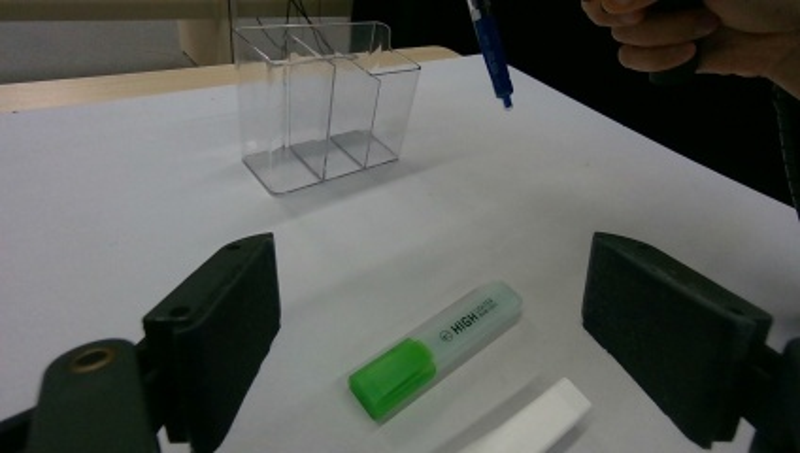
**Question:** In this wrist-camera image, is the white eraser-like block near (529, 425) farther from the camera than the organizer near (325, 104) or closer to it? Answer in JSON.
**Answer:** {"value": "closer"}

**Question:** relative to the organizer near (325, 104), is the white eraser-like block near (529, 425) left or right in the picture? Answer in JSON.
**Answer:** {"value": "right"}

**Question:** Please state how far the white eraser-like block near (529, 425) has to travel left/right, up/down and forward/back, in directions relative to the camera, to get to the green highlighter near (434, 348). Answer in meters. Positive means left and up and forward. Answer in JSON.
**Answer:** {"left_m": 0.041, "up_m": 0.027, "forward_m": 0.031}

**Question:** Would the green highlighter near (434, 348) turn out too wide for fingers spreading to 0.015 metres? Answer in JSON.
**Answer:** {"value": true}

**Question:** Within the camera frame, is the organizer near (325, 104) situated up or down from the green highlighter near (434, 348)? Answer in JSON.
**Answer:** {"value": "up"}

